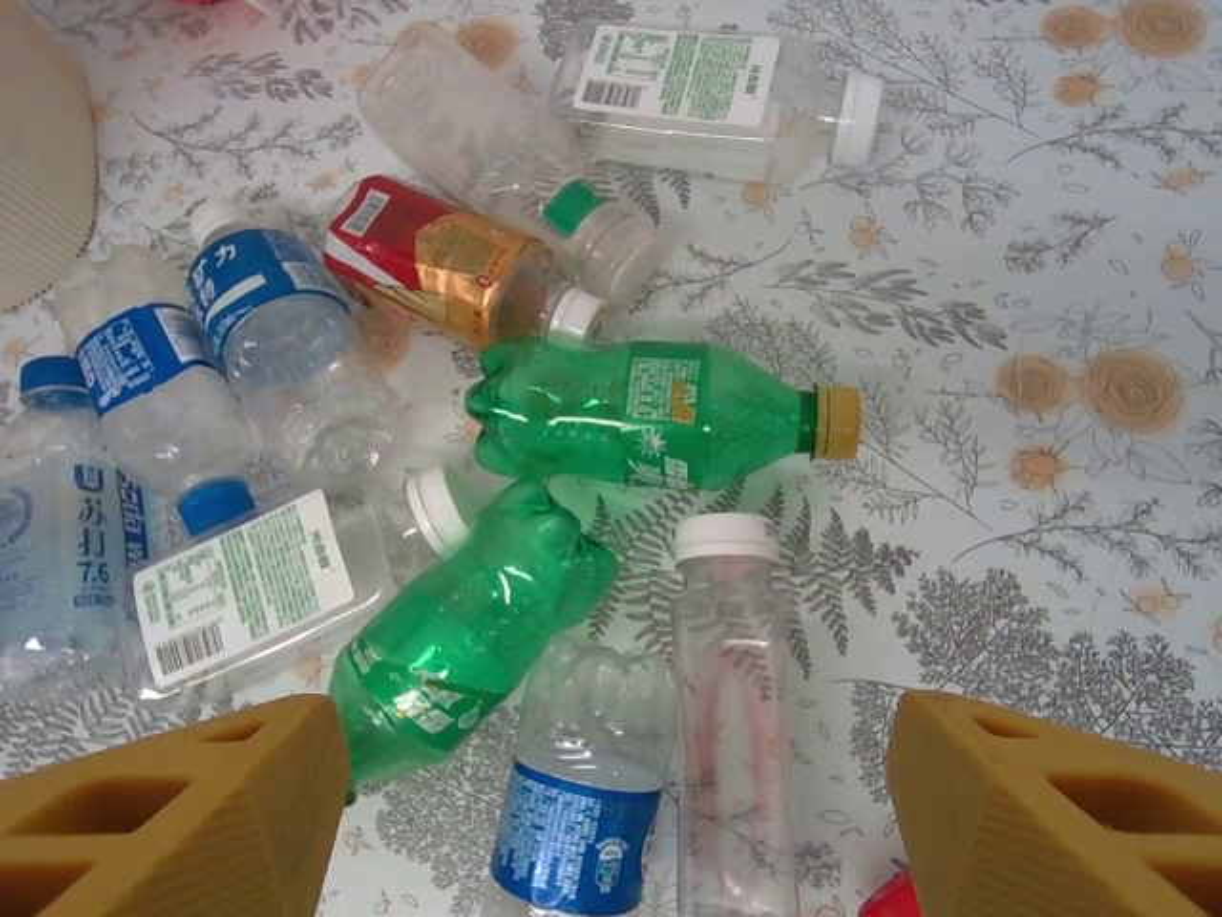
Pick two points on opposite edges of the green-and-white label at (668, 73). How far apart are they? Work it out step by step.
True size: about 9.2 cm
Endpoints: (584, 66), (770, 82)
Size in the image = sqrt((770 - 584)^2 + (82 - 66)^2) = 187 px
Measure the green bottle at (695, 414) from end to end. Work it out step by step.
True size: about 15.7 cm
Endpoints: (470, 412), (859, 417)
Size in the image = sqrt((859 - 470)^2 + (417 - 412)^2) = 389 px
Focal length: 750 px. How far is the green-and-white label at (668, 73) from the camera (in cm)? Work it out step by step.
Distance from the camera = focal length * true size / size in the image = 750 * 9.2 / 187 = 36.9 cm
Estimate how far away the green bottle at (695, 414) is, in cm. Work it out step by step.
Distance from the camera = focal length * true size / size in the image = 750 * 15.7 / 389 = 30.3 cm
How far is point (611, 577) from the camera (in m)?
0.302
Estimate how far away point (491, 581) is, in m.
0.287
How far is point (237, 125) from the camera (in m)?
0.451
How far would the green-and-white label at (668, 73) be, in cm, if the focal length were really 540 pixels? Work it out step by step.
Distance from the camera = focal length * true size / size in the image = 540 * 9.2 / 187 = 26.6 cm
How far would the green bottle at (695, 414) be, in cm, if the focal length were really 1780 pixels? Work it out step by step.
Distance from the camera = focal length * true size / size in the image = 1780 * 15.7 / 389 = 71.8 cm
